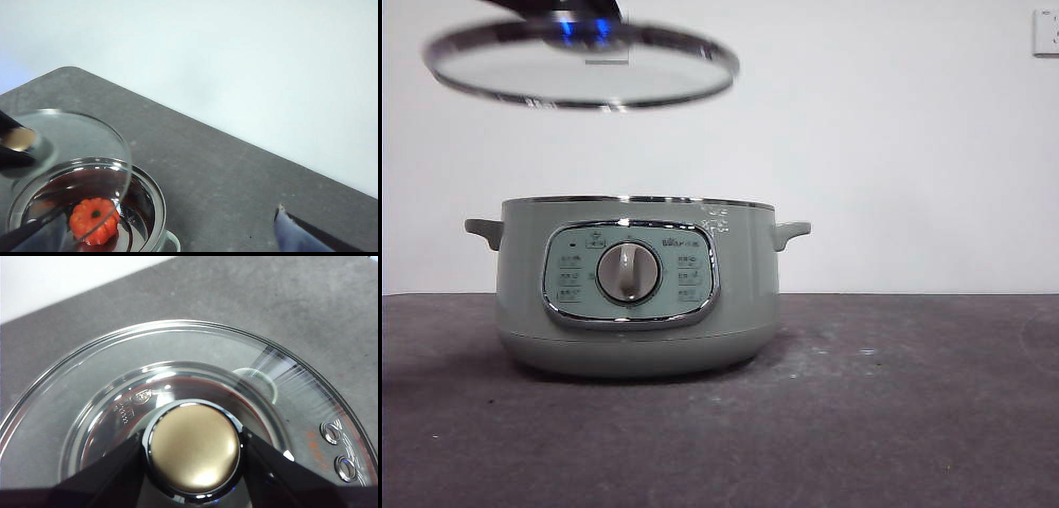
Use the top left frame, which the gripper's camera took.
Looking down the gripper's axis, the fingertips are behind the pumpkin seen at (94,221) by 306 millimeters.
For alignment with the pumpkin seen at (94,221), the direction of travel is left.
